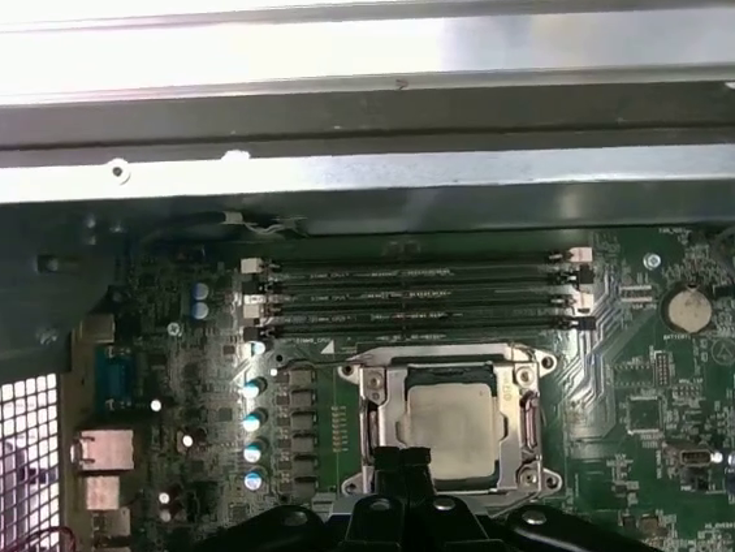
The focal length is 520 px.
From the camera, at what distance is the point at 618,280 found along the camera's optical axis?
24.3 centimetres

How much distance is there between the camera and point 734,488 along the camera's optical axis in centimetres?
23.8

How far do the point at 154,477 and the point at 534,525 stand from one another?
19.8 centimetres

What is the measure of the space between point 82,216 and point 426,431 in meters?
0.164

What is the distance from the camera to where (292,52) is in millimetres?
276

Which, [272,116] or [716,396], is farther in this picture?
[716,396]

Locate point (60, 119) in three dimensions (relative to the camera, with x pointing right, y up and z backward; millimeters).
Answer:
(-59, 30, -98)

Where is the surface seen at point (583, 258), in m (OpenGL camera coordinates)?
(0.095, 0.008, -0.227)

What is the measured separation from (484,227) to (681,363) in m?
0.114

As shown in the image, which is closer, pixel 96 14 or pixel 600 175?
pixel 600 175

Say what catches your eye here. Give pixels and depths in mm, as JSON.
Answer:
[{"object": "cpu cover", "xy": [526, 422], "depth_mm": 236}]

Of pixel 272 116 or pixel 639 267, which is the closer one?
pixel 272 116

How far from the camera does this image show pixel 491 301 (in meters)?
0.242

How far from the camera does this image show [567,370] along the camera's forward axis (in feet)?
0.795

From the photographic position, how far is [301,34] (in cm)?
27.6

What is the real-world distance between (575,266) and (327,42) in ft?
0.568

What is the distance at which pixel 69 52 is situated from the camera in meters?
0.276

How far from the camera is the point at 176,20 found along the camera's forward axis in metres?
0.277
